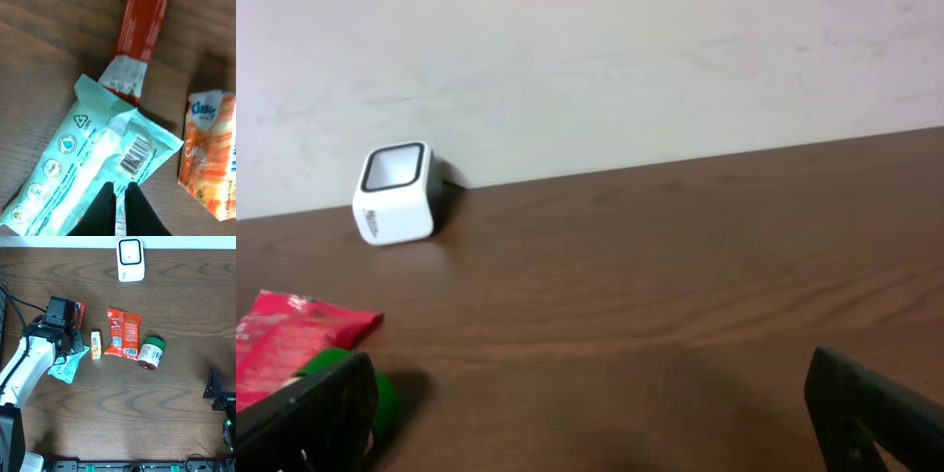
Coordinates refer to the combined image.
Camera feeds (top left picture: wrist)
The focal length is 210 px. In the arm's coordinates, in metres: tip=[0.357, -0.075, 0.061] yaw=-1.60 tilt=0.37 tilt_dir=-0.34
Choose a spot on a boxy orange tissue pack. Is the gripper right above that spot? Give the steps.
Boxy orange tissue pack: at (227, 152)
Spot straight below the gripper: (108, 161)
Error right in the image ≈ 0.067 m
Error up in the image ≈ 0.012 m
Image right, in the arm's axes = (cos(yaw), sin(yaw)) = (cos(-1.60), sin(-1.60)) = (-0.029, -1.000)
Image up, in the arm's axes = (-sin(yaw), cos(yaw)) = (1.000, -0.029)
Move = error right × image right + error up × image up = 0.067 × (-0.029, -1.000) + 0.012 × (1.000, -0.029) = (0.010, -0.067) m
New position = tip + move = (0.357, -0.075) + (0.010, -0.067) = (0.367, -0.142) m
Length of the move = √(0.010² + (-0.067)²) = 0.068 m
Lined up (within 0.02 m)? 0.068 ≥ 0.02, so no
